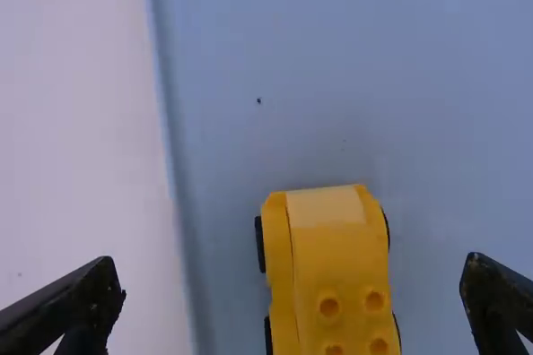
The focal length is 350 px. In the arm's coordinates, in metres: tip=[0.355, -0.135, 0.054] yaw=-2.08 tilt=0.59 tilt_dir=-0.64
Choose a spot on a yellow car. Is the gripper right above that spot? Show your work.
Yellow car: pixel (336, 271)
Where the gripper would land: (282, 250)
Gap right in the picture: about 0.018 m
Gap up in the picture: about -0.006 m
Picture right, in the arm's axes = (cos(yaw), sin(yaw)) = (cos(-2.08), sin(-2.08)) = (-0.487, -0.873)
Picture up, in the arm's axes = (-sin(yaw), cos(yaw)) = (0.873, -0.487)
Move = gap right * picture right + gap up * picture up = 0.018 * (-0.487, -0.873) + (-0.006) * (0.873, -0.487) = (-0.014, -0.013) m
Goal = tip + move = (0.355, -0.135) + (-0.014, -0.013) = (0.341, -0.148) m
Distance to move = sqrt((-0.014)^2 + (-0.013)^2) = 0.019 m
Lined up (within 0.02 m)? 0.019 < 0.02, so yes
